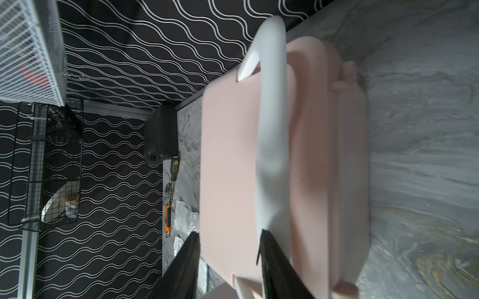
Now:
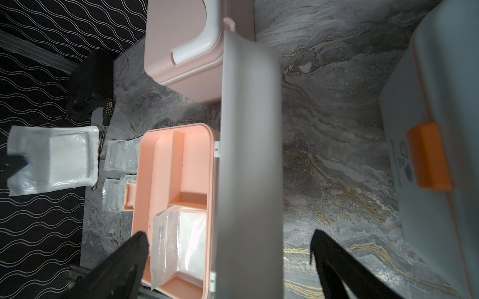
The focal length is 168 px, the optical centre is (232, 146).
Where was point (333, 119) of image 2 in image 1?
out of view
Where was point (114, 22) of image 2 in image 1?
[174, 82]
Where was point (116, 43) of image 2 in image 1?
[178, 95]
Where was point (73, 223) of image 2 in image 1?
[156, 253]
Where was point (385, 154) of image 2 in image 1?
out of view
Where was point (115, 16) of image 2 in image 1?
[174, 78]
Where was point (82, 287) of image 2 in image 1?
on the gripper
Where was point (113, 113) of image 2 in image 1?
[178, 171]
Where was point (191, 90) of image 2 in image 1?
hidden
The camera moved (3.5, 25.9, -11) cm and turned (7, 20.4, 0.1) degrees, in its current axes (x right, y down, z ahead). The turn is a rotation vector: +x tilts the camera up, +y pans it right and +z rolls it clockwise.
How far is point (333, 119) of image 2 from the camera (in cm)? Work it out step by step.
In image 1: out of view, so can't triangulate
Depth by eye ≈ 27.1 cm
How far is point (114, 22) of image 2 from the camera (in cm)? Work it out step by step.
In image 1: (174, 82)
Lens distortion: small, but non-square pixels can throw off triangulation
Depth by eye ≈ 55.6 cm
